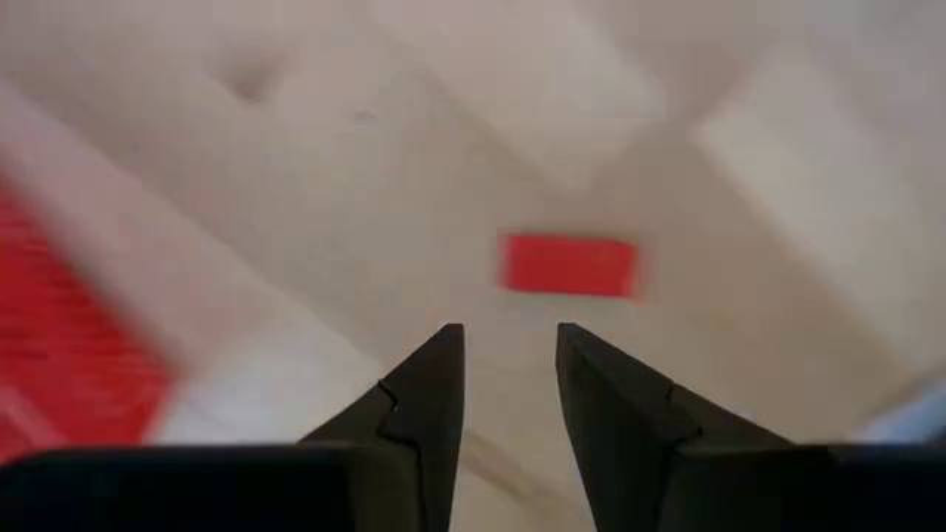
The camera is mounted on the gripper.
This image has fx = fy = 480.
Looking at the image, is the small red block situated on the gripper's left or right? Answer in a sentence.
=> Compared with the jaws, the small red block is off to the right.
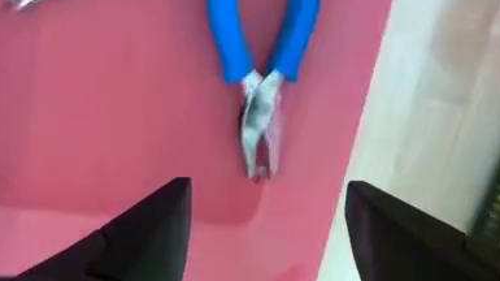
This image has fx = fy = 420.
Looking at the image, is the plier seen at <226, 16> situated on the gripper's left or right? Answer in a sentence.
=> Compared with the jaws, the plier seen at <226, 16> is off to the left.
